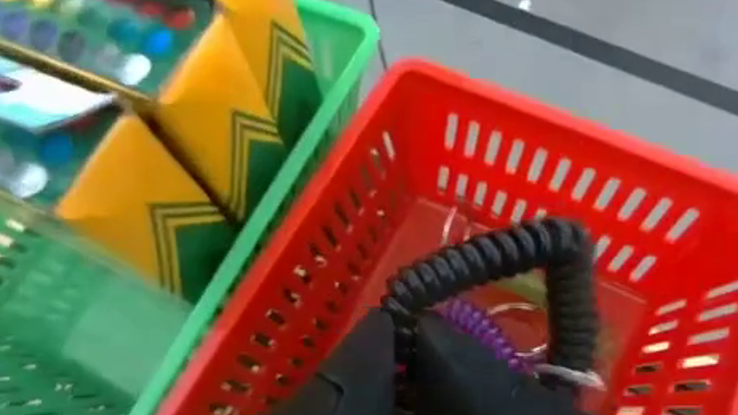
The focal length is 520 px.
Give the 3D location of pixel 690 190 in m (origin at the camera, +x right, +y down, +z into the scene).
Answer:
(0.081, -0.004, 0.131)

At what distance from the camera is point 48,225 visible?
0.367 feet

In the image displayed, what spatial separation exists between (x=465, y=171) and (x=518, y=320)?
51 mm

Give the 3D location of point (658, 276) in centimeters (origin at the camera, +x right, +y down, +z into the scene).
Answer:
(8.8, 2.1, 15.6)

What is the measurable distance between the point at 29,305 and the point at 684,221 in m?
0.222

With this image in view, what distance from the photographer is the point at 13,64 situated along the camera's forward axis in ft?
0.342

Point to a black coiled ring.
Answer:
(419, 305)

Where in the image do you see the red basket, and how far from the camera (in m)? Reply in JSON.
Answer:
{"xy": [687, 254], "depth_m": 0.142}

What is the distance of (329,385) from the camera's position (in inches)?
2.71

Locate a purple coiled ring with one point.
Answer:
(491, 335)

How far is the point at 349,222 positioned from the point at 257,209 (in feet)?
0.105

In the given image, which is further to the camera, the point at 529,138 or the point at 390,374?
the point at 529,138

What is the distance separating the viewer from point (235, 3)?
118 mm

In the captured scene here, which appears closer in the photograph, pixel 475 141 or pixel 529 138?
pixel 529 138

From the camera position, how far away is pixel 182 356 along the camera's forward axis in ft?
0.398

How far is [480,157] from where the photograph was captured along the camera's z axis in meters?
0.163

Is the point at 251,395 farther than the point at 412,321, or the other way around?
the point at 251,395

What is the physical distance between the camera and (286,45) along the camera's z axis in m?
0.142

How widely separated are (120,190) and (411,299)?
64mm

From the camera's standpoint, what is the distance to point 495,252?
0.107 meters
